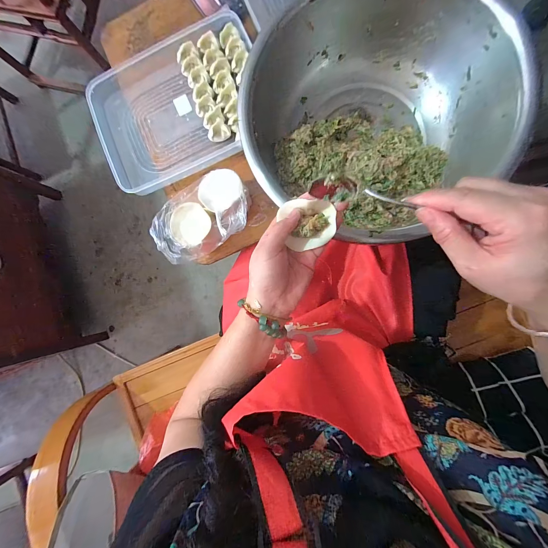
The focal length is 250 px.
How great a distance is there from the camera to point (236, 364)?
30.6 cm

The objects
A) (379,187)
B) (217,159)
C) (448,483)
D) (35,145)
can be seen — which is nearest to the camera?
(448,483)

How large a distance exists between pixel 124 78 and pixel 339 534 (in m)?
0.77

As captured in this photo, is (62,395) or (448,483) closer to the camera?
(448,483)

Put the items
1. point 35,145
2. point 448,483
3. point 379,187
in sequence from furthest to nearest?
point 35,145 > point 379,187 > point 448,483

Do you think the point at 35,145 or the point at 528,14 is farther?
the point at 35,145

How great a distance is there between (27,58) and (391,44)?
153.4 centimetres

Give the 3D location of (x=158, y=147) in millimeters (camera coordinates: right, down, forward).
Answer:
(-239, -261, 517)

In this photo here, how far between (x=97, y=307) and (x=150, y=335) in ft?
0.79

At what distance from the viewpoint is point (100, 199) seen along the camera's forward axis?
3.935ft

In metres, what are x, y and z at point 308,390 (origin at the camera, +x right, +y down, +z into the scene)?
(0.029, 0.098, 0.210)

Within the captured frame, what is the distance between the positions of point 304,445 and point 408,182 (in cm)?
42.0

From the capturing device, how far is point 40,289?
896 millimetres

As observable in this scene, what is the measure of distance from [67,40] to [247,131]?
1.05 meters

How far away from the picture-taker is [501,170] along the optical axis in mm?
332

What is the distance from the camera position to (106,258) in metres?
1.11

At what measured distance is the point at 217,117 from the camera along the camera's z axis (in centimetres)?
48.4

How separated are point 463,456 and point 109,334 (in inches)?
49.25

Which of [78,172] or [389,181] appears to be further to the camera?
[78,172]

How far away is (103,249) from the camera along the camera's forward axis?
112.0cm

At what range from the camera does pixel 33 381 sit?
4.181 feet

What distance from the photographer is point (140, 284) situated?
3.551 feet

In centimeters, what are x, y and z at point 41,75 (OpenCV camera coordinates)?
(-106.8, -91.3, 114.8)
